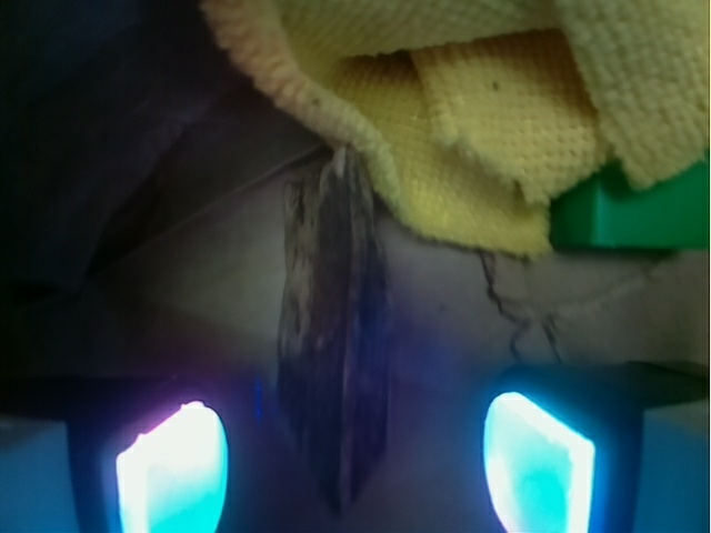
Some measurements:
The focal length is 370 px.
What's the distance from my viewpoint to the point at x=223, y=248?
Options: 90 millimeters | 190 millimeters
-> 90 millimeters
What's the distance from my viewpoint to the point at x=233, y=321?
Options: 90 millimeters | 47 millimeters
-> 90 millimeters
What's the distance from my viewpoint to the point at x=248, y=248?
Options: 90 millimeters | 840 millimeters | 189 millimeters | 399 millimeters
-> 90 millimeters
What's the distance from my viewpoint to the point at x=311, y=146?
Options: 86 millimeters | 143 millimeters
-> 86 millimeters
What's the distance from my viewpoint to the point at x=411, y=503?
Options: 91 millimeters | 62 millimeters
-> 91 millimeters
